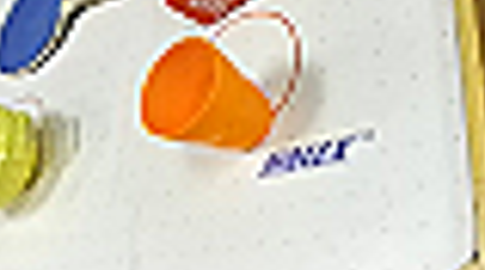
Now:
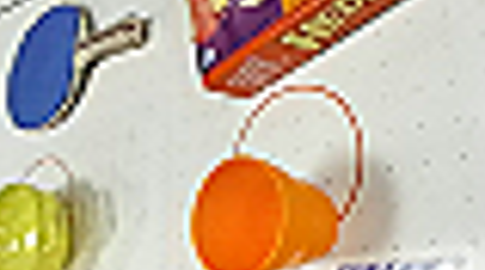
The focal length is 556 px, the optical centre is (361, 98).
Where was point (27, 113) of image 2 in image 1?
[11, 59]
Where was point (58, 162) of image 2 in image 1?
[35, 100]
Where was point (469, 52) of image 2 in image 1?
out of view
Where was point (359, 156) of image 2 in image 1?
[295, 62]
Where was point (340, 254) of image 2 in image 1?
[271, 145]
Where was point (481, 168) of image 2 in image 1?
[393, 59]
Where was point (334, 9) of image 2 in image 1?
out of view
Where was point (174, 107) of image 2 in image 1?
[144, 42]
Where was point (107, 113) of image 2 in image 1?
[84, 54]
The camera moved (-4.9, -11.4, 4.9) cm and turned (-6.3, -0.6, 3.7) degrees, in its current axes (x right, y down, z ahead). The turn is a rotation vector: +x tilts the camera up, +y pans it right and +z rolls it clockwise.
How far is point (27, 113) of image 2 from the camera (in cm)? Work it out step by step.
Match in image 1: (11, 59)
Lens distortion: small
With the camera's turn undone = (11, 59) rotated by (6.3, 0.6, -3.7) degrees = (11, 20)
Parallax in y = 20 - 113 = -93 px
Pixels from centre = 20 - 98 = -78 px
Depth = (focal length * move down - pixels from centre * move ahead) / parallax = (556 * (-11.4) - (-78) * 4.9) / (-93) = (-6338.4 - (-382.2)) / (-93) = -5956.2 / (-93) = 64.0 cm
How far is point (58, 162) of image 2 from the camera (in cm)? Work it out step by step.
Match in image 1: (35, 100)
Lens distortion: small
With the camera's turn undone = (35, 100) rotated by (6.3, 0.6, -3.7) degrees = (40, 60)
Parallax in y = 60 - 162 = -102 px
Pixels from centre = 60 - 98 = -38 px
Depth = (focal length * move down - pixels from centre * move ahead) / parallax = (556 * (-11.4) - (-38) * 4.9) / (-102) = (-6338.4 - (-186.2)) / (-102) = -6152.2 / (-102) = 60.3 cm
